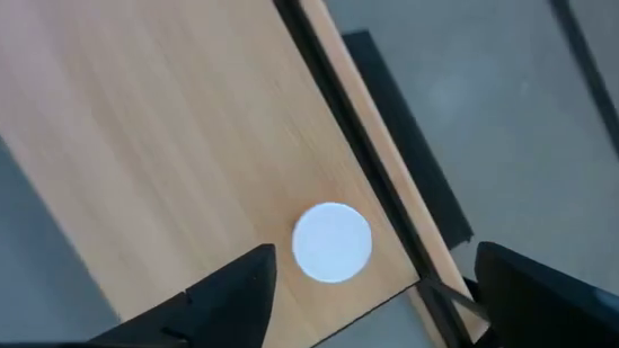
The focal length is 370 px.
How wide is the white cap where the fingers would close on it (millimetres)? Answer in JSON. Answer: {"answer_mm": 45}
Where along the depth axis is the white cap, counting from the camera (millimetres)? Answer in JSON. Answer: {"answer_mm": 208}
